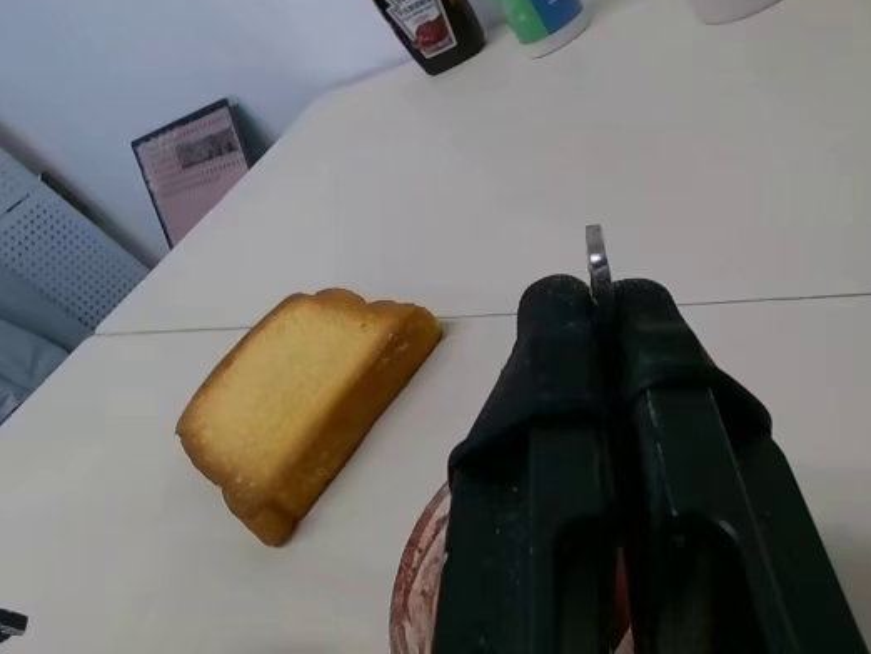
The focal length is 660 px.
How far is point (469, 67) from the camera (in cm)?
59.1
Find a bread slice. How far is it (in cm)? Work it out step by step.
Pixel: (282, 412)
Endpoints: (222, 492), (366, 302)
Span in pixels = sqrt((366 - 222)^2 + (492 - 302)^2) = 238 px
True span: about 10.2 cm
Distance = focal length * true span / span in pixels = 660 * 10.2 / 238 = 28.3 cm
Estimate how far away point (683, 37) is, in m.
0.412
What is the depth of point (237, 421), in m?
0.306
